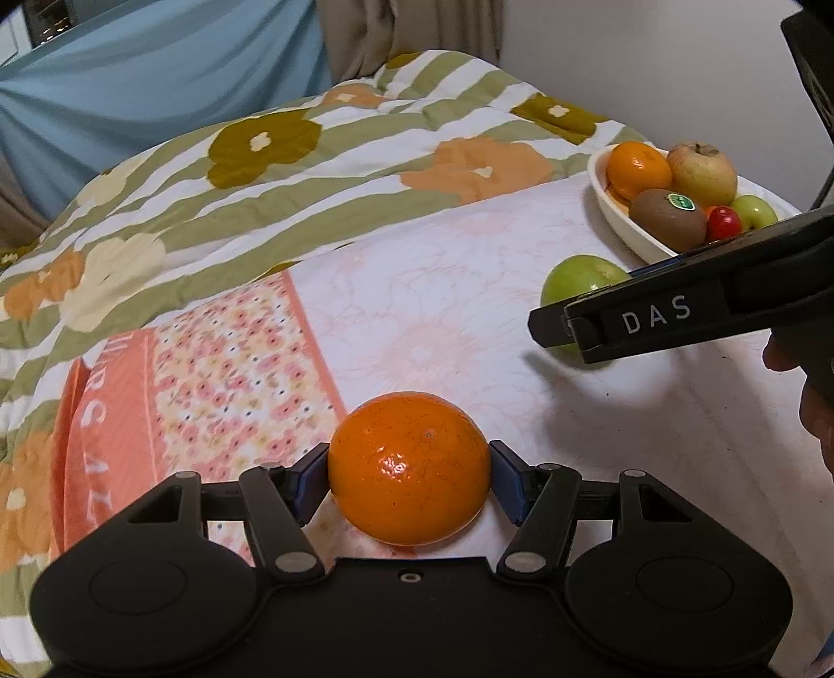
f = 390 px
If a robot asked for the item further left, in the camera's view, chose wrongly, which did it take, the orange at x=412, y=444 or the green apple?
the green apple
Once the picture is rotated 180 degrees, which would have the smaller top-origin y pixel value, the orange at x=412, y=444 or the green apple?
the orange
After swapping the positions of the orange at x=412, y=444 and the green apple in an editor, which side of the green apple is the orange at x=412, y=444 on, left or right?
right
